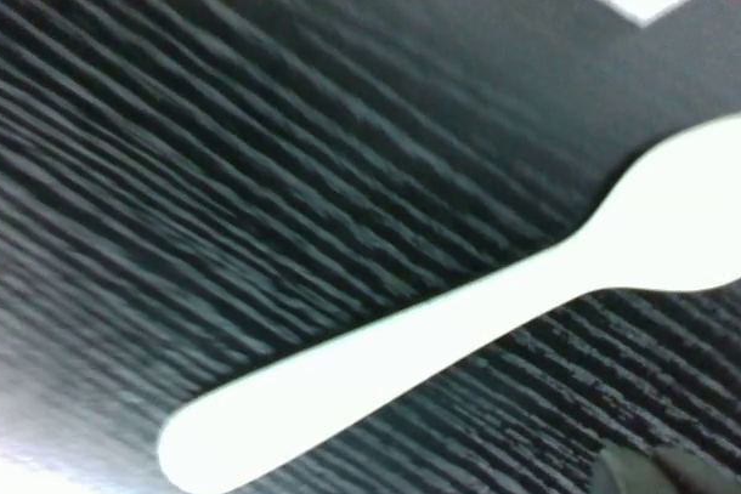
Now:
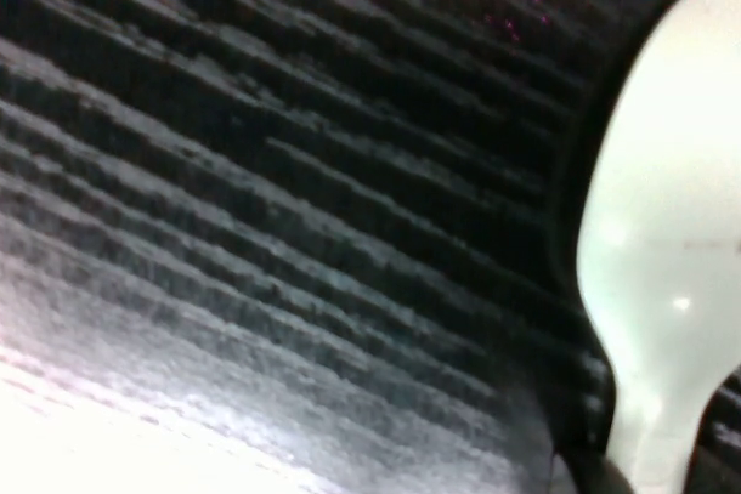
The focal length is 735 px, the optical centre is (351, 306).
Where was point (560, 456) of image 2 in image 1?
on the gripper
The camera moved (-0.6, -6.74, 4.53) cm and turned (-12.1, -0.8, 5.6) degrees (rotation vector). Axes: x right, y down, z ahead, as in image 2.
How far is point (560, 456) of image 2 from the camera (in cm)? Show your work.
Same point in image 1: it moves with the camera, so can't triangulate
Depth by eye ≈ 11.3 cm
